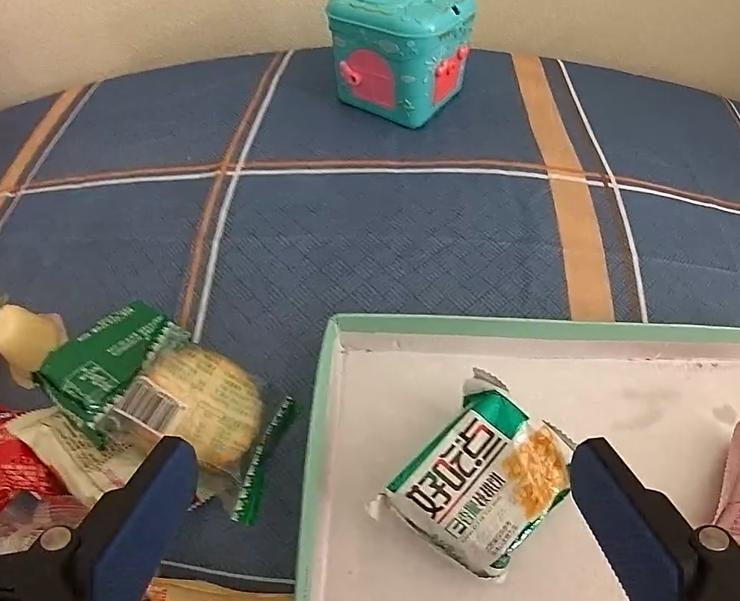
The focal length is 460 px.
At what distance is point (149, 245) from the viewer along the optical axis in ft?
0.823

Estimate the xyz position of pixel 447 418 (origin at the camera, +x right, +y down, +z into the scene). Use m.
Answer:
(0.034, 0.052, 0.196)

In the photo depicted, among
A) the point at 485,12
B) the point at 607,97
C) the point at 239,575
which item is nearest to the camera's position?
the point at 239,575

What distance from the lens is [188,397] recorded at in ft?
0.551

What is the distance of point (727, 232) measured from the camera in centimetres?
24.5

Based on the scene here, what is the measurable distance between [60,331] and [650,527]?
28.2 cm

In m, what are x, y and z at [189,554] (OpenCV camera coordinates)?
(-0.081, 0.111, 0.170)

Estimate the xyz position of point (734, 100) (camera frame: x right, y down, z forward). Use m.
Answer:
(0.380, -0.215, 0.337)

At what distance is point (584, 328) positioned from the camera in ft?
0.621

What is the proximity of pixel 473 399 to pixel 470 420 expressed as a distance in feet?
0.038

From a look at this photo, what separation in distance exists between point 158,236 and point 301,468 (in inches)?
6.33

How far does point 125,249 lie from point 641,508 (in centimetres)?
27.8

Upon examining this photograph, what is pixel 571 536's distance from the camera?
0.547ft

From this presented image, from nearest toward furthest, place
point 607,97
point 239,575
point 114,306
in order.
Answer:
1. point 239,575
2. point 114,306
3. point 607,97

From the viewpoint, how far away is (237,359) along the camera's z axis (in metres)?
0.215

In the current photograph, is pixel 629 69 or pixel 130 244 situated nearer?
pixel 130 244

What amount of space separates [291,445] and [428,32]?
23.0 centimetres

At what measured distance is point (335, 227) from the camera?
0.817 feet

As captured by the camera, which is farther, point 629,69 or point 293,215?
point 629,69

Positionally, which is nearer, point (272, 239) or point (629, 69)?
point (272, 239)

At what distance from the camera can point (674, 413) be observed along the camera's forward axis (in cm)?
19.0

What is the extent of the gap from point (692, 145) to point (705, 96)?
115 mm

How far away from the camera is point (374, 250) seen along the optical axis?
24.0cm
